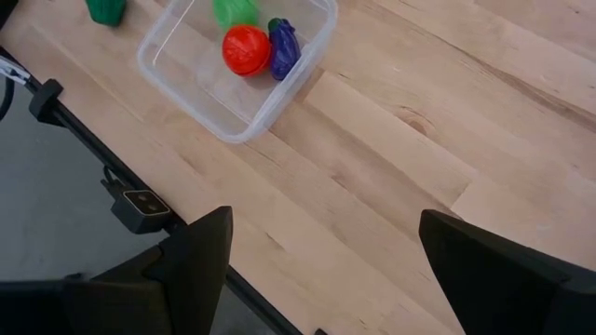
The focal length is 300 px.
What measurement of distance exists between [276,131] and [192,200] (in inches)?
5.24

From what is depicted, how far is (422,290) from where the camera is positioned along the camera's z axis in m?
0.29

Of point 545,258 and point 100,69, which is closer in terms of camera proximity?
point 545,258

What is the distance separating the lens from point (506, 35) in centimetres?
29.6

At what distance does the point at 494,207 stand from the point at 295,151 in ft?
0.67

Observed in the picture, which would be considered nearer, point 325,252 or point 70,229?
point 325,252

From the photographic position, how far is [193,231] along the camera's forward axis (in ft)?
0.27

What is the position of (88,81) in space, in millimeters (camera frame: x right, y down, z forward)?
(-298, -126, 428)

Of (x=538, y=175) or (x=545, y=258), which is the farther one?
(x=538, y=175)

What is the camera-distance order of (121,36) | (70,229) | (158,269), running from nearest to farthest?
(158,269), (121,36), (70,229)

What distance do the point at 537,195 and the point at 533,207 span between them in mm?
12

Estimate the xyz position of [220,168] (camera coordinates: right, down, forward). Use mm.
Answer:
(-91, 0, 361)

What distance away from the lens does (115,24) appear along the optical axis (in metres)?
0.41

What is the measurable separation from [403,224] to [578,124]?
18.2 cm

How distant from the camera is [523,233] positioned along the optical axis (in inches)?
10.90

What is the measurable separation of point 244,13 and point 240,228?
23.8 cm

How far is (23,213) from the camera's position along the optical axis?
154.6 cm

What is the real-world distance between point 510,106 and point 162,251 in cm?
33.4

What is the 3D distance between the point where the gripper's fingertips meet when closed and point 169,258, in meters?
0.06

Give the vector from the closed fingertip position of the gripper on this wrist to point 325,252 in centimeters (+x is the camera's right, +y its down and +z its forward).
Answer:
(2.1, 7.0, 21.1)

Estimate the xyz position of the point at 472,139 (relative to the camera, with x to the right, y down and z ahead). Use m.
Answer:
(0.174, -0.030, 0.295)

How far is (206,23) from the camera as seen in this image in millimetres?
386

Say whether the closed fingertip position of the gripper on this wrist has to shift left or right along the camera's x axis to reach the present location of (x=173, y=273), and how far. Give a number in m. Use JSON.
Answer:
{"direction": "left", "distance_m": 0.036}

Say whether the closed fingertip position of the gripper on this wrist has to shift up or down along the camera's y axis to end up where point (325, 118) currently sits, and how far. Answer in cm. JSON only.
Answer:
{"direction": "up", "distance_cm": 7.5}

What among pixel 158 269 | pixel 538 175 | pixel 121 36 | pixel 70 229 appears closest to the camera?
pixel 158 269

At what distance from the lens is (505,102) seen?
0.953ft

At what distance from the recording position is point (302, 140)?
33.8 centimetres
